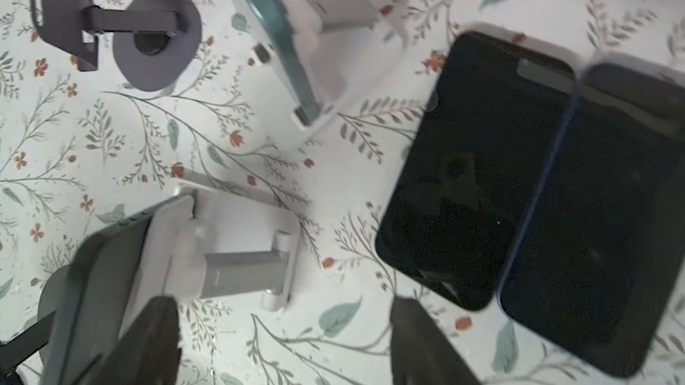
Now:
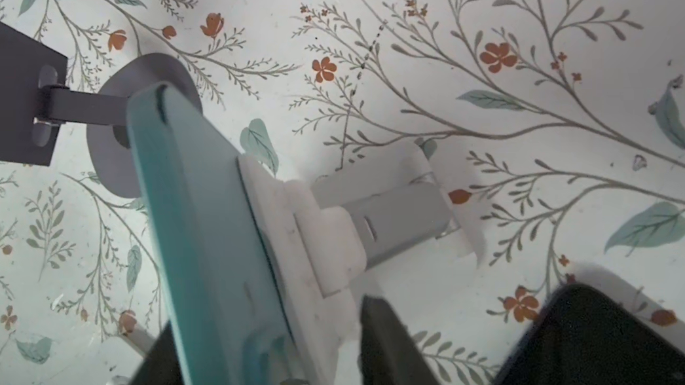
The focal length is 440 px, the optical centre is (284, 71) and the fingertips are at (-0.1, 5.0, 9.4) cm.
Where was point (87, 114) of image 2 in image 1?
[117, 25]
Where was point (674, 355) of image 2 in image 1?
[523, 52]
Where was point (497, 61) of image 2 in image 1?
out of view
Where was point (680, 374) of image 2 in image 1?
[528, 62]
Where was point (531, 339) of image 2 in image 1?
[442, 75]
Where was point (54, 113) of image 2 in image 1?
[95, 26]
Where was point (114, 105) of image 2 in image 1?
[134, 16]
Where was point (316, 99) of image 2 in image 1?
out of view
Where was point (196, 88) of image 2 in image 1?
out of view
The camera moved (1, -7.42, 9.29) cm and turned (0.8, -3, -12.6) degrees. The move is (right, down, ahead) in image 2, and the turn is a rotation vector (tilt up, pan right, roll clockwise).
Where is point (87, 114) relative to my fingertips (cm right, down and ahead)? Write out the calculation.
Match in image 1: (117, 25)
Lens distortion: small
Corrected for the turn = (117, 25) rotated by (-0.8, 3, 12.6) degrees = (156, 0)
Disparity in y = 0 - 114 = -114 px
Pixels from centre = 0 - 71 = -71 px
Depth = (focal length * move down - pixels from centre * move ahead) / disparity = (440 * (-7.42) - (-71) * 9.29) / (-114) = (-3264.8 - (-659.59)) / (-114) = -2605.21 / (-114) = 22.9 cm
Right of the camera = (x - centre x) * depth / focal length = (87 - 284) * 22.9 / 440 = -10.3 cm
Down from the camera = (y - centre y) * depth / focal length = (114 - 71) * 22.9 / 440 = 2.2 cm
Offset = (right, down, depth) - fingertips = (-10.3, 2.2, 22.9) - (-0.1, 5.0, 9.4) = (-10.2, -2.8, 13.5) cm
Between the fingers? no
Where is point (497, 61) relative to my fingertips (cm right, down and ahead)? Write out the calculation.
Match in image 1: out of view, so can't triangulate
Estimated depth ~ 22.1 cm
Right of the camera = (x - centre x) * depth / focal length = (497 - 284) * 22.1 / 440 = 10.7 cm
Down from the camera = (y - centre y) * depth / focal length = (61 - 71) * 22.1 / 440 = -0.5 cm
Offset = (right, down, depth) - fingertips = (10.7, -0.5, 22.1) - (-0.1, 5.0, 9.4) = (10.8, -5.5, 12.7) cm
Between the fingers? no
